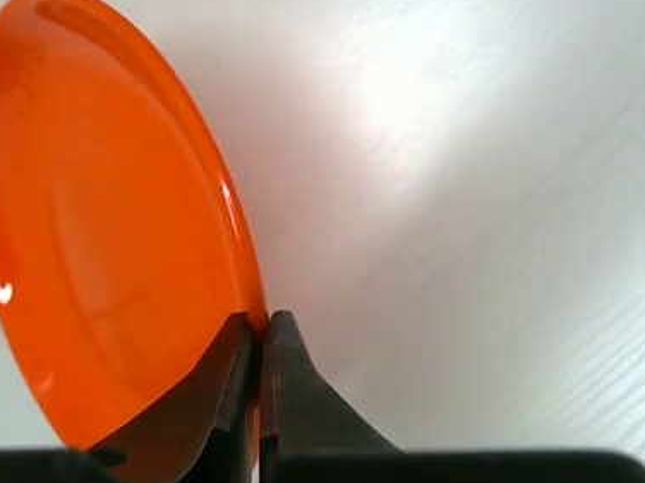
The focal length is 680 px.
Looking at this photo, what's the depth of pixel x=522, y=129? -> 23.2 centimeters
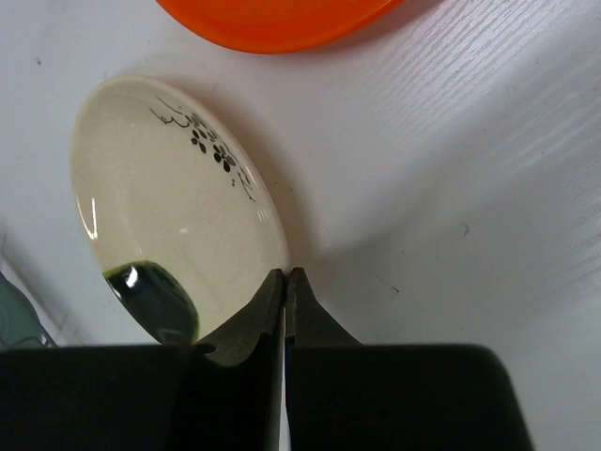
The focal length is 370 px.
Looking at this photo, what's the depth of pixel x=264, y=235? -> 15.9 centimeters
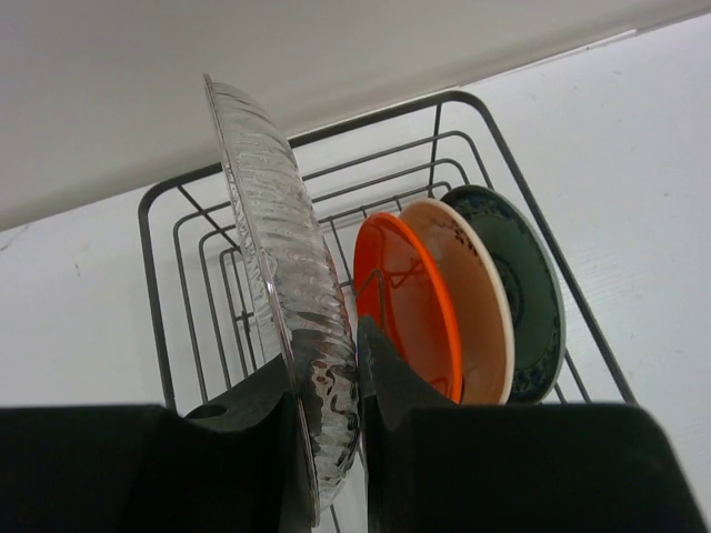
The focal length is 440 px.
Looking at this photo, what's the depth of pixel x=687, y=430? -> 32.4 centimeters
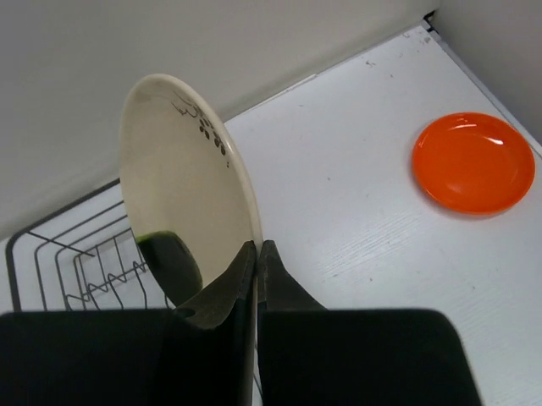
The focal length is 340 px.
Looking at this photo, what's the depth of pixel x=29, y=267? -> 53.1 centimeters
